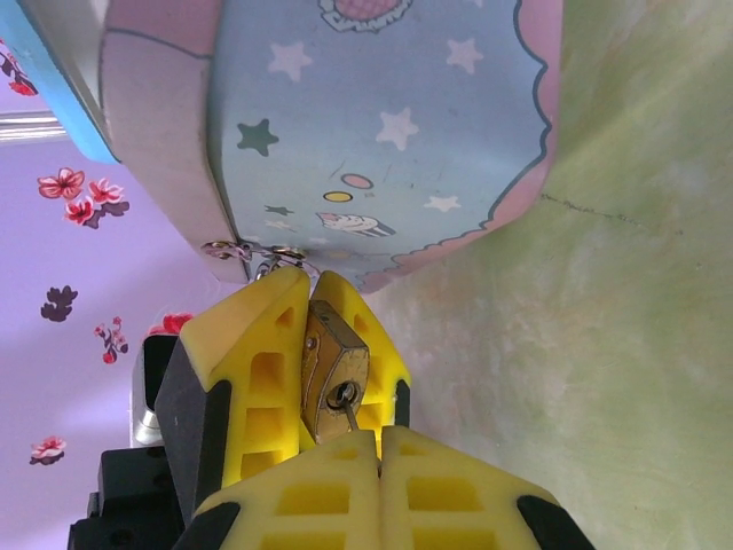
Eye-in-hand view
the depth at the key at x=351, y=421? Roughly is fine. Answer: 115 millimeters
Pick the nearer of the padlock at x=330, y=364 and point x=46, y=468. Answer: The padlock at x=330, y=364
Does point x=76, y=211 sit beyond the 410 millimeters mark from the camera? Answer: Yes
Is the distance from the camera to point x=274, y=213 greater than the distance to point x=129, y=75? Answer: Yes
